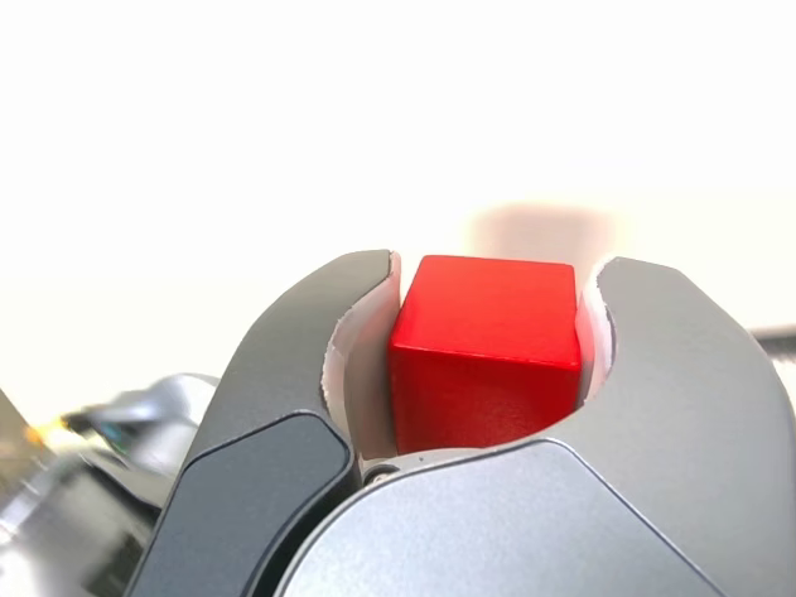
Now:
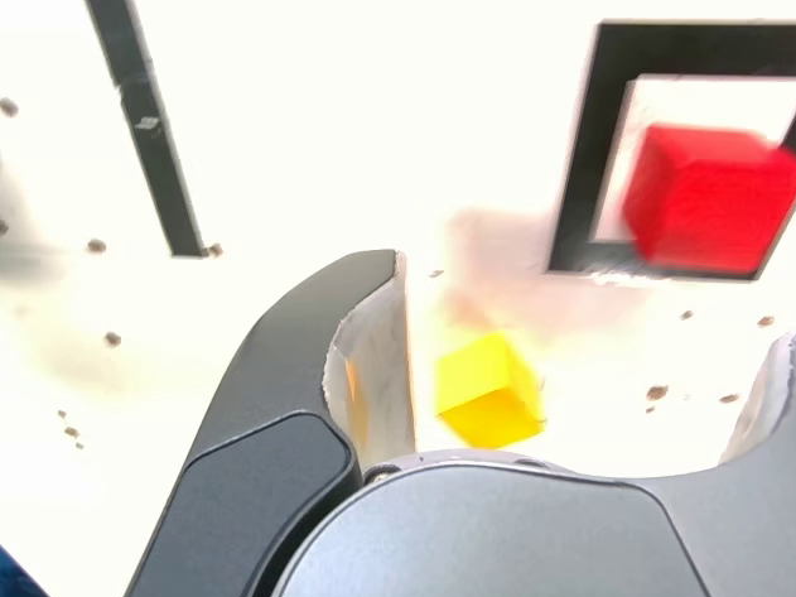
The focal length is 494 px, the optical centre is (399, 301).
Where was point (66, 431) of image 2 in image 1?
out of view
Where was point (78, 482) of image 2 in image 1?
out of view
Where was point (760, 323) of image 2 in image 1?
out of view
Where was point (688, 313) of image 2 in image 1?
out of view
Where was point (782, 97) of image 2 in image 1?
out of view
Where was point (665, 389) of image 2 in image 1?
out of view
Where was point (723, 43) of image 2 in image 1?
out of view
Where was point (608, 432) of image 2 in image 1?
out of view
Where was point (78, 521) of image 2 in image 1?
out of view
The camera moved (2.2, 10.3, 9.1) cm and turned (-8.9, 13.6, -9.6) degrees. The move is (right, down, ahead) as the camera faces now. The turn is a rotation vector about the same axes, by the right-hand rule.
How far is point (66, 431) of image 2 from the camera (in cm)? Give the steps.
In image 1: out of view, so can't triangulate
Depth: about 35.6 cm
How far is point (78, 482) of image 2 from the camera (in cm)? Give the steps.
In image 1: out of view, so can't triangulate
Depth: about 39.8 cm
